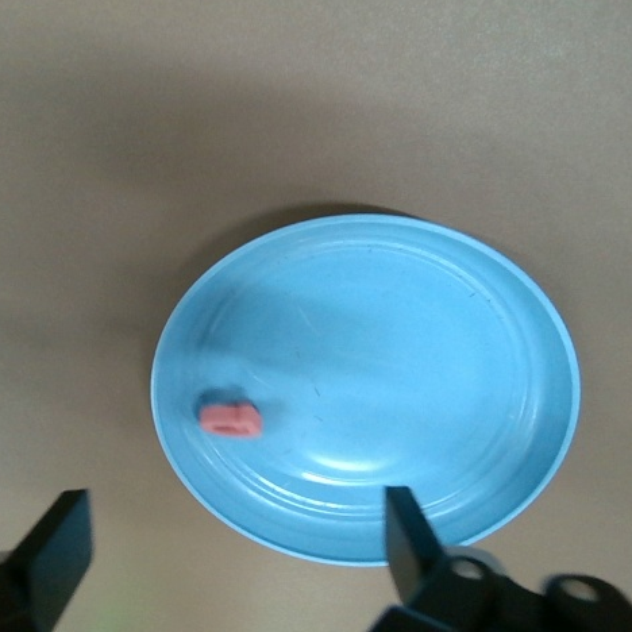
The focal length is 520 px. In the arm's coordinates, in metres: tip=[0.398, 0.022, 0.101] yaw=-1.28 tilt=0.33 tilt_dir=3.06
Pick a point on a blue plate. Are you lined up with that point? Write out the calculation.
Blue plate: at (396, 351)
Going straight down, the gripper lands at: (272, 347)
Error right in the picture ≈ 0.059 m
Error up in the picture ≈ 0.000 m
Picture right, in the arm's axes = (cos(yaw), sin(yaw)) = (cos(-1.28), sin(-1.28)) = (0.287, -0.958)
Picture up, in the arm's axes = (-sin(yaw), cos(yaw)) = (0.958, 0.287)
Move = error right × picture right + error up × picture up = 0.059 × (0.287, -0.958) + 0.000 × (0.958, 0.287) = (0.017, -0.057) m
Goal = tip + move = (0.398, 0.022) + (0.017, -0.057) = (0.415, -0.035) m
Distance to move = √(0.017² + (-0.057)²) = 0.059 m
Lined up (within 0.02 m)? 0.059 ≥ 0.02, so no
